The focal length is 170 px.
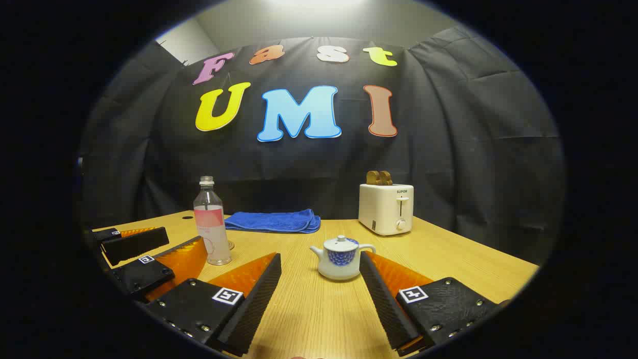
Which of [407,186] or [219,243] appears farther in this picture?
[407,186]

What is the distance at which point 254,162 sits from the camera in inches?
25.28

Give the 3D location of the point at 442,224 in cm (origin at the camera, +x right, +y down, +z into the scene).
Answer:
(55.0, 22.0, 55.0)

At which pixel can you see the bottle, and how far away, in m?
(211, 221), 0.239 m

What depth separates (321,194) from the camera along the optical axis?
0.66 metres

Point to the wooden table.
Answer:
[452, 252]

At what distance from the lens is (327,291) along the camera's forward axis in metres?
0.20

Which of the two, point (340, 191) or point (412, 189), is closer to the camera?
point (412, 189)

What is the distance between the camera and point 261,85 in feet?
2.16

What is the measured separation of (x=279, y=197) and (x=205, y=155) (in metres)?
0.42

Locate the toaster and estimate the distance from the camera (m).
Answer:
[386,208], 0.419 m

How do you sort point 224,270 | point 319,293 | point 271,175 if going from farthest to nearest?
point 271,175, point 224,270, point 319,293

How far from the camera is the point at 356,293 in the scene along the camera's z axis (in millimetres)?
189

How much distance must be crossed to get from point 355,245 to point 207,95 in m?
1.00

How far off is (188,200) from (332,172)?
712 millimetres

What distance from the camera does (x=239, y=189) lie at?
646 mm

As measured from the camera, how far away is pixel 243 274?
9.5 centimetres

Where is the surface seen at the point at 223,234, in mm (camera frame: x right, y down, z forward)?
(-182, 117, 258)

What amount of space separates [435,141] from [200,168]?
3.649 ft

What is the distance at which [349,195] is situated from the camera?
0.66 meters
